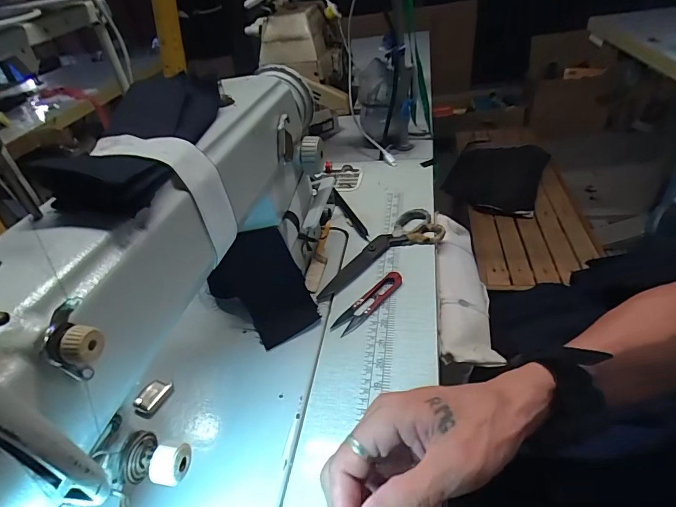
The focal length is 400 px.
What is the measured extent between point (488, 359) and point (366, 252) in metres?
0.188

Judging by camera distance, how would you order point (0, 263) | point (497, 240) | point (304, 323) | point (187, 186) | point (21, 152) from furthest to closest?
point (21, 152), point (497, 240), point (304, 323), point (187, 186), point (0, 263)

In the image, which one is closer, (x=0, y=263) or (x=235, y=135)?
(x=0, y=263)

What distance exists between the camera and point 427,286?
1.514ft

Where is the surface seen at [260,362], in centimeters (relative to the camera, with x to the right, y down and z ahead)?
(-7.7, 10.8, 39.9)

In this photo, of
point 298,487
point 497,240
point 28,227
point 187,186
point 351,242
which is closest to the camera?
point 28,227

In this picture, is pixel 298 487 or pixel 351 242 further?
pixel 351 242

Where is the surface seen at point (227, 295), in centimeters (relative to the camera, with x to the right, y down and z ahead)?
(-12.2, 4.6, 44.4)

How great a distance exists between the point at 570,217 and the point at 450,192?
1.070 ft

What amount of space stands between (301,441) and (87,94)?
1.533m

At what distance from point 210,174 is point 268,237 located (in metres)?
0.141

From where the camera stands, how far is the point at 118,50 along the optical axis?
609 mm

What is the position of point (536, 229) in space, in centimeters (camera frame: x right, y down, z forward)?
(52.3, -6.3, 106.4)

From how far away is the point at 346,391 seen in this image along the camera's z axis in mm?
362

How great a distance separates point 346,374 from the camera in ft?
1.231

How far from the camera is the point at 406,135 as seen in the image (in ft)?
2.614

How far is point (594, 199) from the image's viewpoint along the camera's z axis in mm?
1823

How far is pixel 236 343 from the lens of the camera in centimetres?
41.8

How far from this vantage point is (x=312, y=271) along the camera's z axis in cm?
48.7

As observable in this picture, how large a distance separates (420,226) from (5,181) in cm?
114.6

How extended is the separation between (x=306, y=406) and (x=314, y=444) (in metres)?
0.035

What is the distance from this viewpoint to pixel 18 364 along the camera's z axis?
0.153 m
